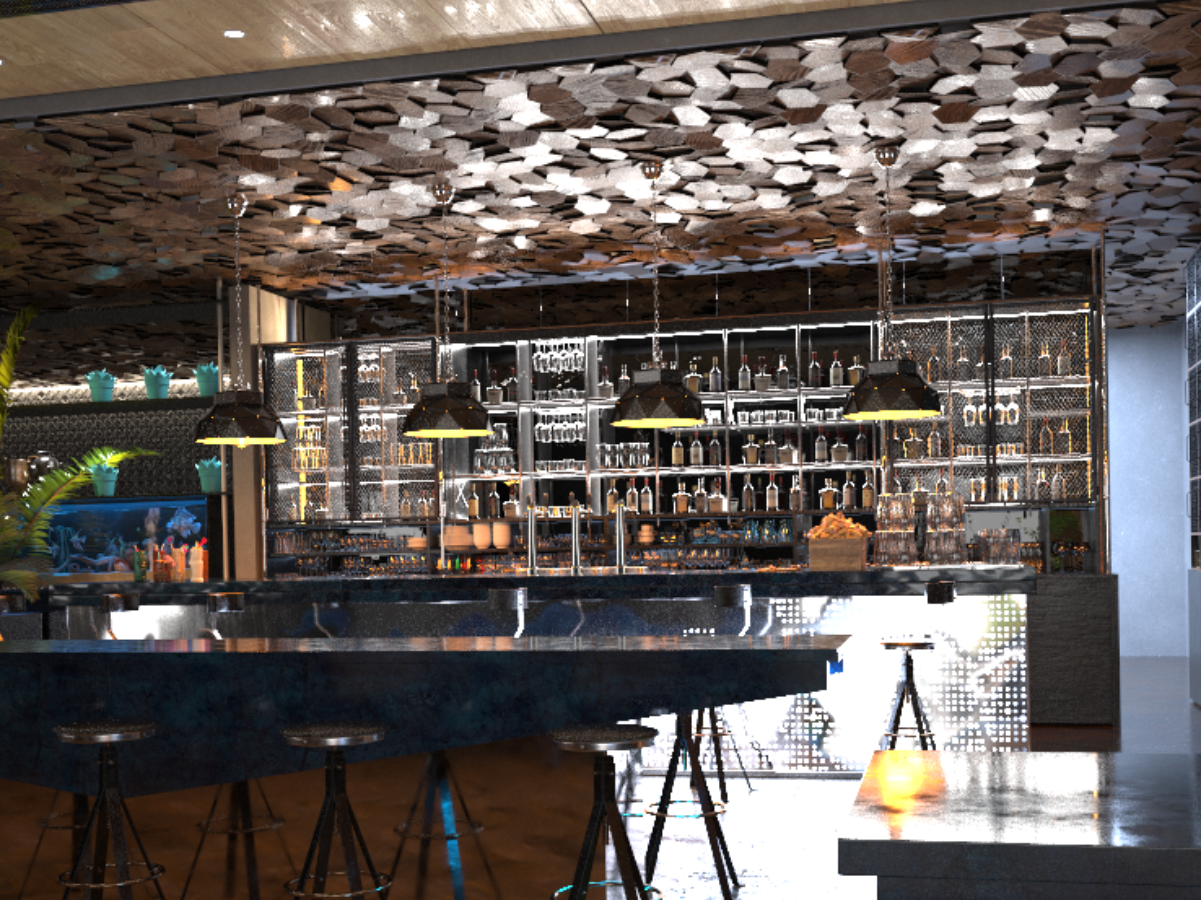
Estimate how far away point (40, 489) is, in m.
12.75
